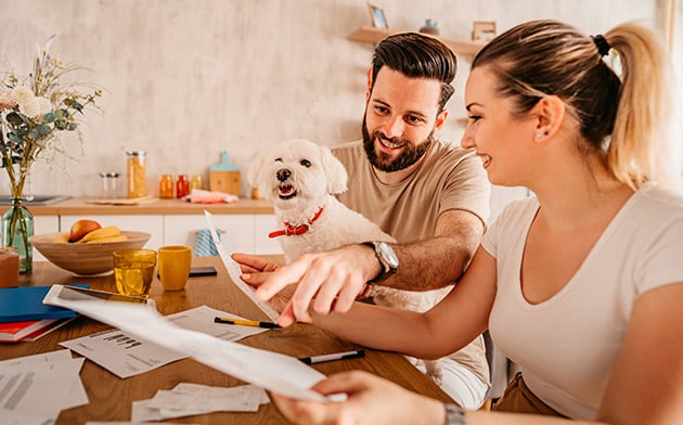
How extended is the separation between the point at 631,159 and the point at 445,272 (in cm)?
47

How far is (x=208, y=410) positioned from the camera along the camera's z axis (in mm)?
744

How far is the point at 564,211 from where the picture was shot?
3.50 ft

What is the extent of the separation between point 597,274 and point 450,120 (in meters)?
3.30

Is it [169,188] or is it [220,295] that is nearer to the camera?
[220,295]

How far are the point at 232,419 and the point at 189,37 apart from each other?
3.39m

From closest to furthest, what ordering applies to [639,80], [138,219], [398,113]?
[639,80], [398,113], [138,219]

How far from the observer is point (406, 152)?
174cm

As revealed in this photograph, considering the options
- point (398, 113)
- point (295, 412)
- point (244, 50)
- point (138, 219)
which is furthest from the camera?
point (244, 50)

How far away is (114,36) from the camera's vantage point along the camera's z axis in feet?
11.7

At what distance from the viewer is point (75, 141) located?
3.53 m

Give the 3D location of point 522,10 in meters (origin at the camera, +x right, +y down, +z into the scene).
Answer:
(1.36, -1.53, 4.20)

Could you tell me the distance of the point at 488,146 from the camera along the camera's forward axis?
1.09 meters

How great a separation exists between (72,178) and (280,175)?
7.88ft

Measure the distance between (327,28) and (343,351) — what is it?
3.25 m

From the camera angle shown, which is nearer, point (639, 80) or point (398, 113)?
point (639, 80)

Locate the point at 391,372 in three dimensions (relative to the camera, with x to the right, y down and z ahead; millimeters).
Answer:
(83, 263, 917)

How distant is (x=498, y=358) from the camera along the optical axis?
199cm

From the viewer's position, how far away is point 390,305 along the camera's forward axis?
1.64 m

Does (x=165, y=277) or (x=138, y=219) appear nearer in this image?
(x=165, y=277)

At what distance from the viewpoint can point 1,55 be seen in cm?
345

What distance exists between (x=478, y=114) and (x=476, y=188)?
537 millimetres

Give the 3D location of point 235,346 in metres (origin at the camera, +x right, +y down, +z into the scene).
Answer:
(-0.12, 0.15, 0.63)
